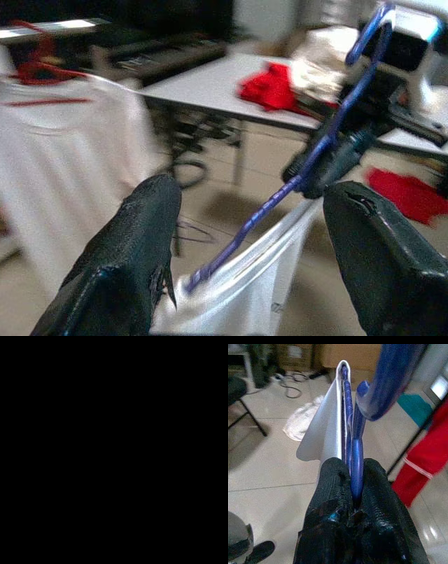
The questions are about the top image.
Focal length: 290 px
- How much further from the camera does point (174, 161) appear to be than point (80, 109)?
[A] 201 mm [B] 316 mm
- B
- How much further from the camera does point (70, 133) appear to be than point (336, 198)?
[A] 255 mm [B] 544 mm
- B
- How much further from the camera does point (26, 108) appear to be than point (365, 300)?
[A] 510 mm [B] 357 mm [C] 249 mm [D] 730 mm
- A
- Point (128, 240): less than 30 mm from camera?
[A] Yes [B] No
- B
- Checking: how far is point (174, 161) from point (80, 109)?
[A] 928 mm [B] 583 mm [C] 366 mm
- C
